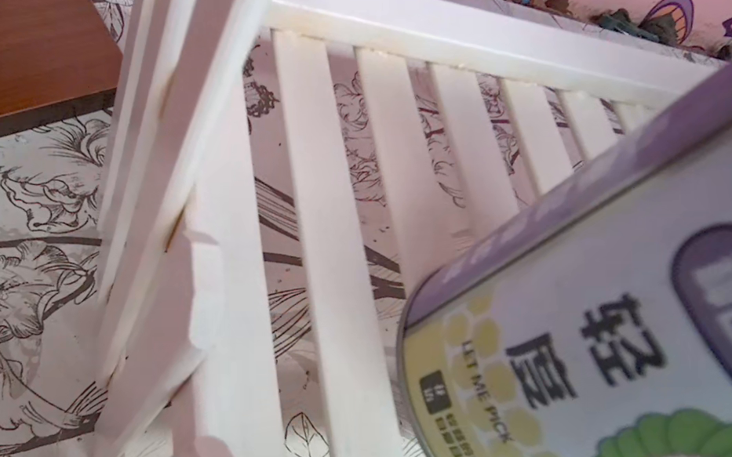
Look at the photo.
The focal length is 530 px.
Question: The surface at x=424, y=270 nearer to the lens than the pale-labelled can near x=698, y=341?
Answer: No.

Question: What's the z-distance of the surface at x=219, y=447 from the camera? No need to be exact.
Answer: 9 centimeters.

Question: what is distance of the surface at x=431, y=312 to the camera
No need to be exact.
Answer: 14 centimeters.

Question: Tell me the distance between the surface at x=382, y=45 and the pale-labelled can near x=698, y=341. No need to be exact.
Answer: 12 centimeters.

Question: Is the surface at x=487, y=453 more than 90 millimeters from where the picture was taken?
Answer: Yes.

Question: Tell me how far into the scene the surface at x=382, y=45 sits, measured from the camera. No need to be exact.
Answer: 18 centimeters.

